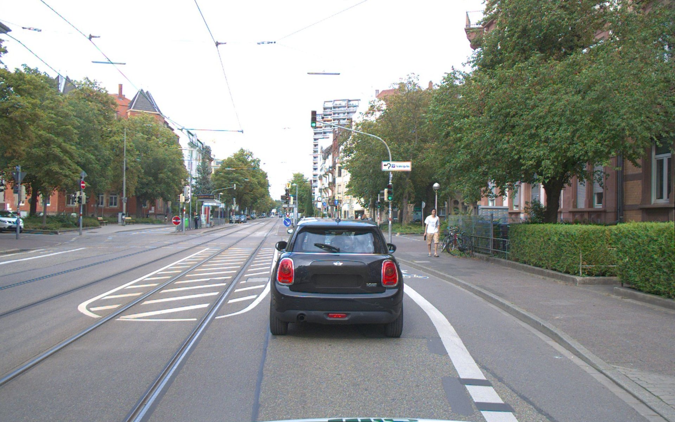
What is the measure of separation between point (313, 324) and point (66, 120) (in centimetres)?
5286

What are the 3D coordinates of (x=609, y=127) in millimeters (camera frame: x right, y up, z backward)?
(5845, 1662, -12435)

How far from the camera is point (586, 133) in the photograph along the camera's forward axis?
12749mm

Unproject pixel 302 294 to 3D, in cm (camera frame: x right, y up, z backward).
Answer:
(-47, -96, -660)

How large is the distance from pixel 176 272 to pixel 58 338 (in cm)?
851

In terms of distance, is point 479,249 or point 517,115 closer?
point 517,115

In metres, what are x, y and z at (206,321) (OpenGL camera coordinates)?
(-2.06, -1.64, -8.57)

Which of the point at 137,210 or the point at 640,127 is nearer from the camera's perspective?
the point at 640,127

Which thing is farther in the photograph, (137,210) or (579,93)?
(137,210)

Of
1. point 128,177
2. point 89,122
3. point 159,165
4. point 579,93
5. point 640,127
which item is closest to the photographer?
point 640,127

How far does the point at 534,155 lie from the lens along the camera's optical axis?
44.1 feet

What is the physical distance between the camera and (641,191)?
18430 millimetres

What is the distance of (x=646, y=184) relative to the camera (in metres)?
18.2

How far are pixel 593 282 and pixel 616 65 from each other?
174 inches

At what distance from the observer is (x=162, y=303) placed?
32.9ft

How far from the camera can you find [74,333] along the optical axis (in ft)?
24.4

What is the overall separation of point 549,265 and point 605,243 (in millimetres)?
1821

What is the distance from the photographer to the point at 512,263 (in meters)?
16.3

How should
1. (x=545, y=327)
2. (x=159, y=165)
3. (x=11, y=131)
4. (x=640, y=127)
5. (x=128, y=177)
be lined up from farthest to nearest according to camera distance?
(x=159, y=165)
(x=128, y=177)
(x=11, y=131)
(x=640, y=127)
(x=545, y=327)

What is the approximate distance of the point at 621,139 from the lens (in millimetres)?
12977

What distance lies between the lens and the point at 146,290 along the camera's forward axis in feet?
38.6

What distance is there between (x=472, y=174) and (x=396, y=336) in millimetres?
9708

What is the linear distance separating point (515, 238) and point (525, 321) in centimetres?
774
